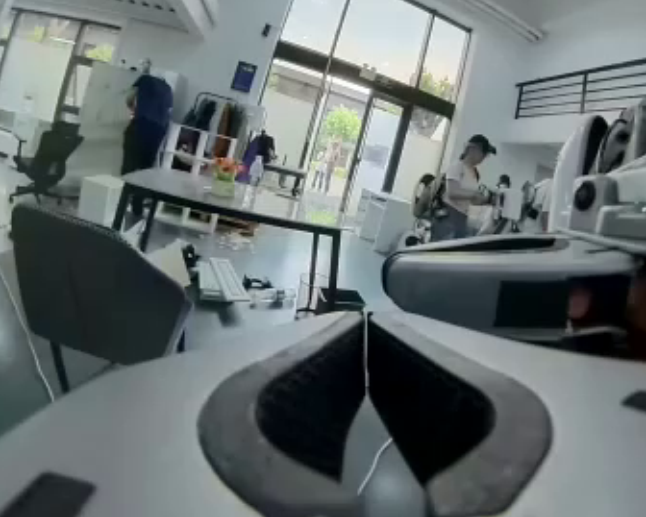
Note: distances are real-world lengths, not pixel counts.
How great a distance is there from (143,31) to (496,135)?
6757 millimetres

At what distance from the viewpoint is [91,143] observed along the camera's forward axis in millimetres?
3512

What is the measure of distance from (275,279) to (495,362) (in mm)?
2503

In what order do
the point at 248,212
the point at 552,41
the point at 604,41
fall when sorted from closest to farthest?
the point at 248,212
the point at 604,41
the point at 552,41

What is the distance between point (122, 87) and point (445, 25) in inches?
231.78

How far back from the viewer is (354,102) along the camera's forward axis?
454.8cm

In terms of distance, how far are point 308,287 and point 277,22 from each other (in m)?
4.14

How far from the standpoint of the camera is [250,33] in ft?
11.87

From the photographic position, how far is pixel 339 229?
56.72 inches

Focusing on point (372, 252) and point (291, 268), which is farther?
point (372, 252)

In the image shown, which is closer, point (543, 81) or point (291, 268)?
point (291, 268)

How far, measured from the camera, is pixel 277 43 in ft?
12.77

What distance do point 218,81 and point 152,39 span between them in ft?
4.38

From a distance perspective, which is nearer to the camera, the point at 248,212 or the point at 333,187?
the point at 248,212

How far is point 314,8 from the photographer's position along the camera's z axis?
3.76 metres

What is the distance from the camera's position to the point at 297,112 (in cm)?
449.4

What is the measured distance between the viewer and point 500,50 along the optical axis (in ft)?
13.69

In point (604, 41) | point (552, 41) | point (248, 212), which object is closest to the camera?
point (248, 212)

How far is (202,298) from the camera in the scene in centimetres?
191.3

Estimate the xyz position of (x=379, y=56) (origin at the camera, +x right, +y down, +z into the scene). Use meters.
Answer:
(0.963, -3.553, 4.241)

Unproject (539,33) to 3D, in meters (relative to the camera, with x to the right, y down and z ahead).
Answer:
(4.363, -4.248, 3.635)

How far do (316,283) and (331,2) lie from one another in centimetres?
481.7

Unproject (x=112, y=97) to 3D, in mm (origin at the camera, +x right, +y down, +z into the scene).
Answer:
(-3137, -2059, 3334)
